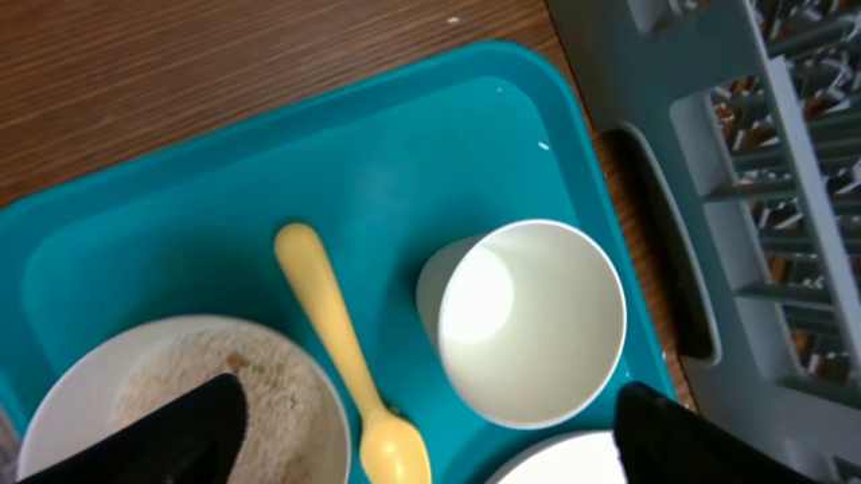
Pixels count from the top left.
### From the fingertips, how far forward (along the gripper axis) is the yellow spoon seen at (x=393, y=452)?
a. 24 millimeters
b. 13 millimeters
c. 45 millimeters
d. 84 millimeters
d. 84 millimeters

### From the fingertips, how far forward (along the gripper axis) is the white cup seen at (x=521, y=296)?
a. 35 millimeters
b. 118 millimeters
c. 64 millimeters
b. 118 millimeters

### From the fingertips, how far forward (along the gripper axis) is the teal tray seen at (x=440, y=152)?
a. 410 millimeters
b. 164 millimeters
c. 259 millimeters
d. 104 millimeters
b. 164 millimeters

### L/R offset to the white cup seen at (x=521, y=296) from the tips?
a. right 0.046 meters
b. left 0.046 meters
a. right 0.046 meters

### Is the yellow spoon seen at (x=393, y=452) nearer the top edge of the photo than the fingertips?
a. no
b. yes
a. no

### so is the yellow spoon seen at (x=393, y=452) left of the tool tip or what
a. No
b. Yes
b. Yes

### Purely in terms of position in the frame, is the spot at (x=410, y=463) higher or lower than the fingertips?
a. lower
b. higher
a. lower

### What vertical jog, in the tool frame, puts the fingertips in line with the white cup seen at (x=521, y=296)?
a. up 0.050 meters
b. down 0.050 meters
b. down 0.050 meters

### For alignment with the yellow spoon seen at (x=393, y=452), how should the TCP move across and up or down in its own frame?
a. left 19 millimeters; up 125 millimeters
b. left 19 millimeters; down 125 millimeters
b. left 19 millimeters; down 125 millimeters

